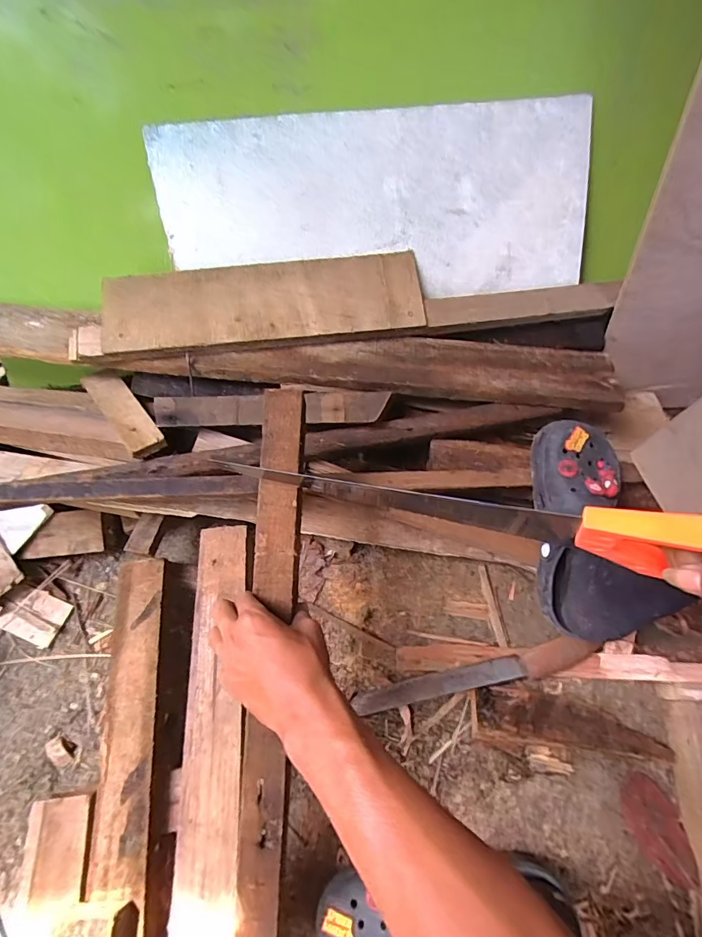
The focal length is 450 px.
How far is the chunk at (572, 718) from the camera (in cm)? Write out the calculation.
Edge pixels: (477, 731), (670, 748)
Physical span: about 23.9 cm
Span in pixels = sqrt((670 - 477)^2 + (748 - 731)^2) = 194 px
Distance = focal length * physical span / span in pixels = 450 * 23.9 / 194 = 55.4 cm
